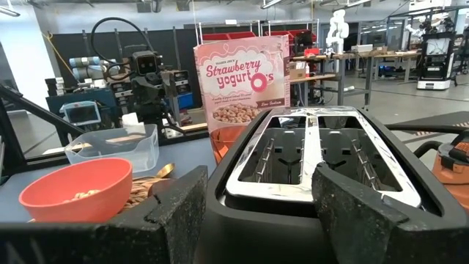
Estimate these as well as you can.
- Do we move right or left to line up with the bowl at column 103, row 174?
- Left.
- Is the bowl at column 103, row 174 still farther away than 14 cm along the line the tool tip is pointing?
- Yes.
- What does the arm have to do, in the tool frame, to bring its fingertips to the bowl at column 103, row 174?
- 25.0 cm left / 16.4 cm down / 27.4 cm forward.
